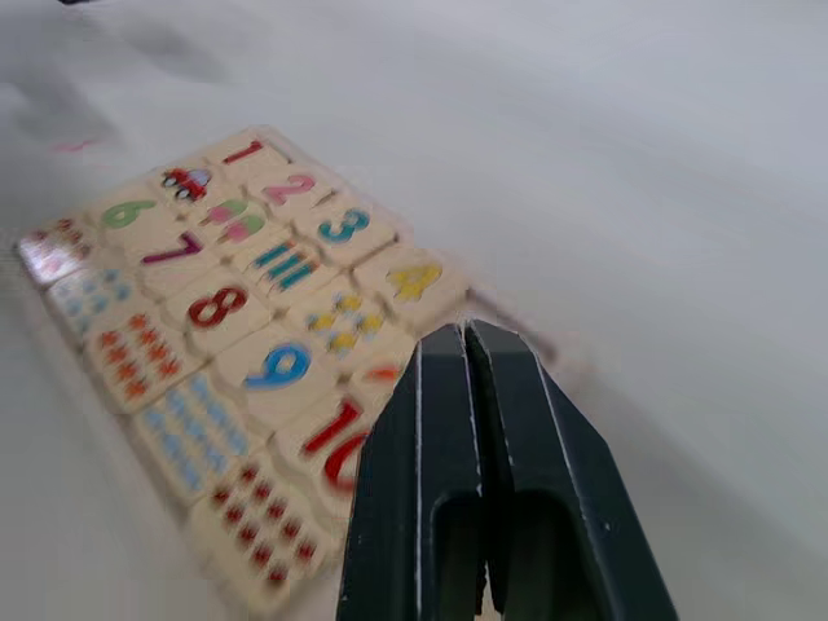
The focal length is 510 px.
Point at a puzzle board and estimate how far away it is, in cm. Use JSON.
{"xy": [242, 307], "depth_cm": 17.6}
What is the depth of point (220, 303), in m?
0.177
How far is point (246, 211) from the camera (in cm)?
20.8
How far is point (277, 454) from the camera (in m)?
0.142
